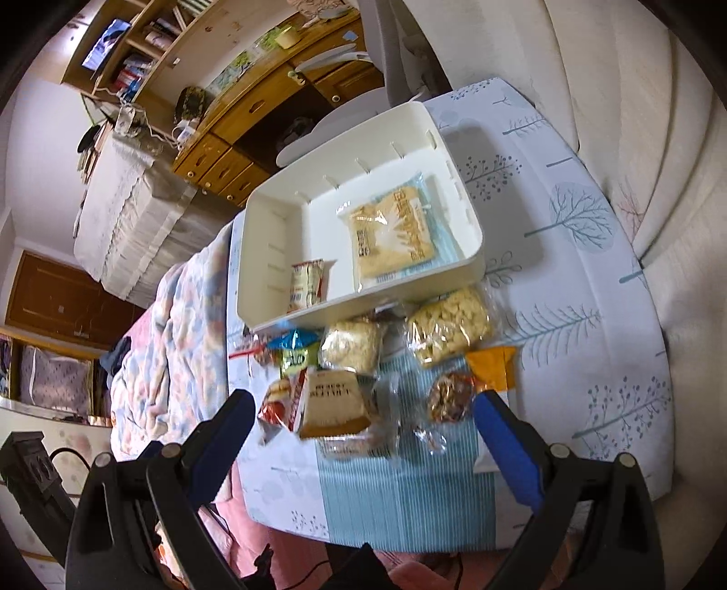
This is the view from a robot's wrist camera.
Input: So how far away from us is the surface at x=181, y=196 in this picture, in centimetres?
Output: 121.0 centimetres
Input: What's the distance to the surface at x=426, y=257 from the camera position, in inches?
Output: 11.8 inches
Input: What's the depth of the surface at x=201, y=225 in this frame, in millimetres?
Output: 1359 millimetres
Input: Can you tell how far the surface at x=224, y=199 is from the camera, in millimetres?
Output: 1436 millimetres
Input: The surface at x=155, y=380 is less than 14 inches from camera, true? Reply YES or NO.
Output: NO
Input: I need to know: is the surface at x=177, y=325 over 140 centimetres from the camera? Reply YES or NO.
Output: NO
